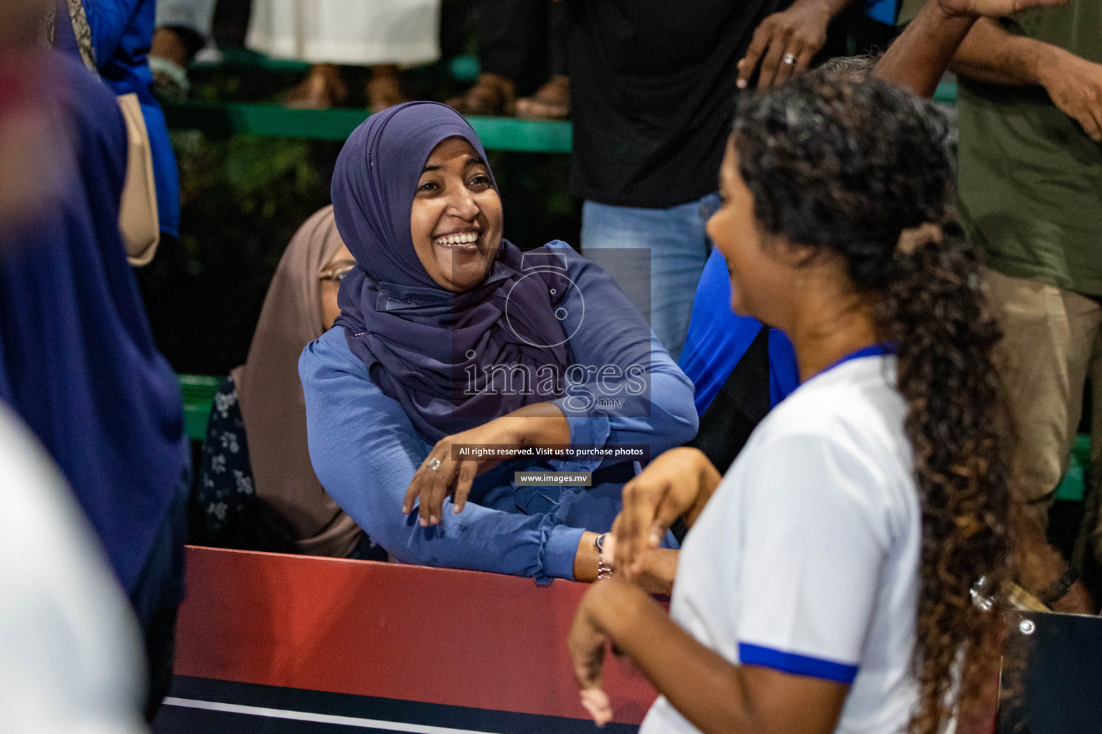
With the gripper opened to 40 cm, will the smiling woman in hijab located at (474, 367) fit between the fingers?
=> Nope
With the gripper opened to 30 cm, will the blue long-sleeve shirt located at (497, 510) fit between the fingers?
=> Nope
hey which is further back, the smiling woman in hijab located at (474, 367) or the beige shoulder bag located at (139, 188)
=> The beige shoulder bag
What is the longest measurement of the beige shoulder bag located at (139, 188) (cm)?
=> Around 30.0 cm
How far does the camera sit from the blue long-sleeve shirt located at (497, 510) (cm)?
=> Around 222.1 cm
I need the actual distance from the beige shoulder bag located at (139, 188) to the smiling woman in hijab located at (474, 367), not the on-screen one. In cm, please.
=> Around 82.5 cm
